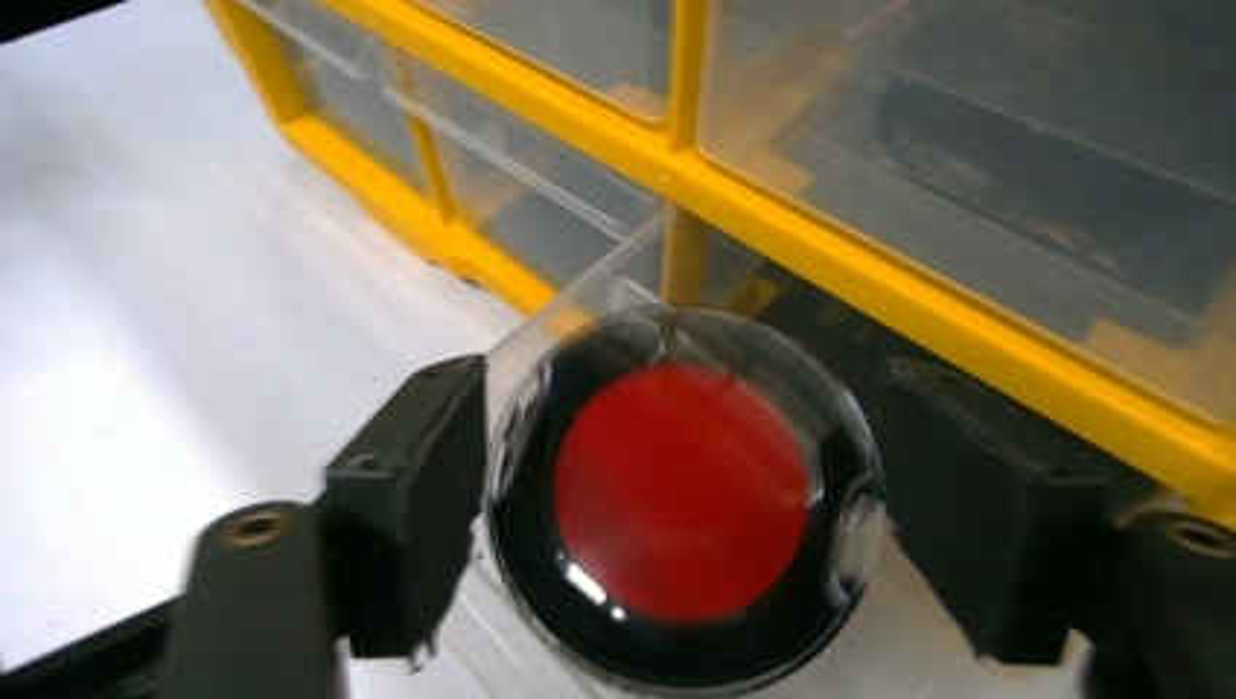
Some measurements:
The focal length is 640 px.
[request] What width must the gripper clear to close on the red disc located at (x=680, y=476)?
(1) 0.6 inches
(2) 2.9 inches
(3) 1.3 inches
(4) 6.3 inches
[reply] 3
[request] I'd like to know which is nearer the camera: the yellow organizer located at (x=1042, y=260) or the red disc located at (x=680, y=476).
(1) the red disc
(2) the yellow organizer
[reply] 1
